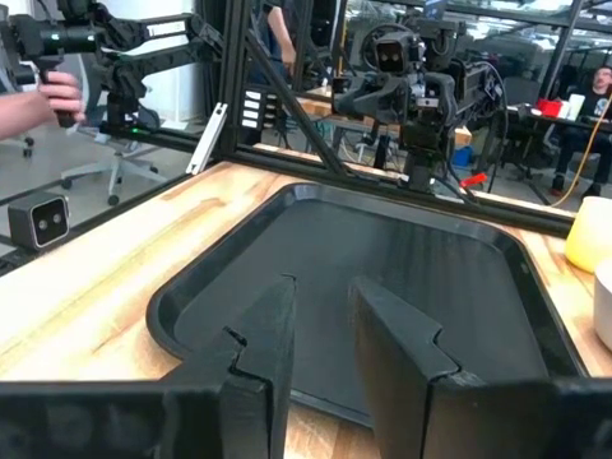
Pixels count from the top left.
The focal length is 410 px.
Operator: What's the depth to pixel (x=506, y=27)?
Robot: 369.1 centimetres
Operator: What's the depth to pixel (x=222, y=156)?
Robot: 80.4 centimetres
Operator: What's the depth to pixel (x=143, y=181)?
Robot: 270.8 centimetres
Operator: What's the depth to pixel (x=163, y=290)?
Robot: 35.1 centimetres
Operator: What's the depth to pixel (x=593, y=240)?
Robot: 58.2 centimetres
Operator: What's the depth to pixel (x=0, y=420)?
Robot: 3.3 centimetres
